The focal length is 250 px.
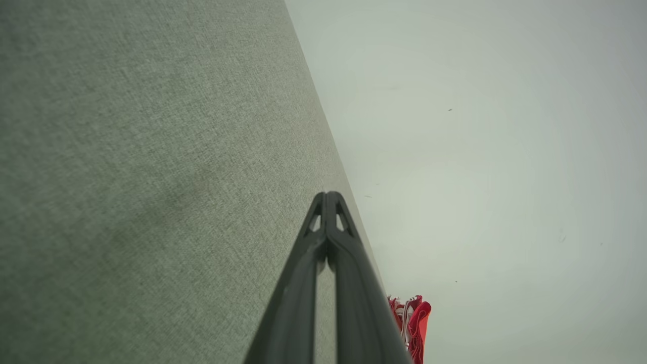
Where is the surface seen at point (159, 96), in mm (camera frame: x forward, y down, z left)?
(131, -43, 88)

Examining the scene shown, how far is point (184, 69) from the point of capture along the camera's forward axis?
150 mm

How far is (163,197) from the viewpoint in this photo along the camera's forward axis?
12.5 cm

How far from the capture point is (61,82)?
9.2 cm

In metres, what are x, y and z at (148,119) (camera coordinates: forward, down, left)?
(0.123, -0.029, 0.088)

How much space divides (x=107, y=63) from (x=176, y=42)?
50 millimetres

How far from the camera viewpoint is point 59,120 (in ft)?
0.299

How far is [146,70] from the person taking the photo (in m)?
0.126

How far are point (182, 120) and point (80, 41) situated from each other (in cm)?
5.5

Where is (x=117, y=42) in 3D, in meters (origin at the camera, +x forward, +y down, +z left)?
(0.114, -0.064, 0.099)

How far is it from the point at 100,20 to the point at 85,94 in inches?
1.53

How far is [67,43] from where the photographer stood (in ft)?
0.313

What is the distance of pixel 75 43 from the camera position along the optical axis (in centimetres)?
9.8

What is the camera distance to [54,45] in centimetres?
9.1

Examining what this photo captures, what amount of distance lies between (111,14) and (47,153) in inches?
2.94

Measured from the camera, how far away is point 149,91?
12.5 centimetres
